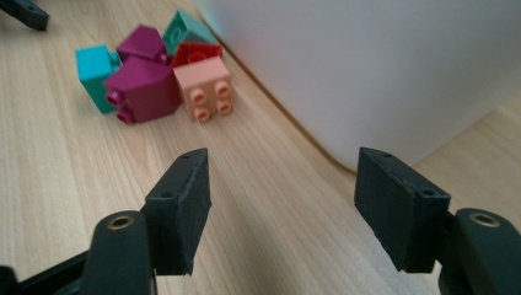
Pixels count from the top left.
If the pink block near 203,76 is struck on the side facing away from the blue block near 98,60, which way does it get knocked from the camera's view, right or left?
left

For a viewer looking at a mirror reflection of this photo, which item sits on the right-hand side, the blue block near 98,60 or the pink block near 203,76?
the blue block

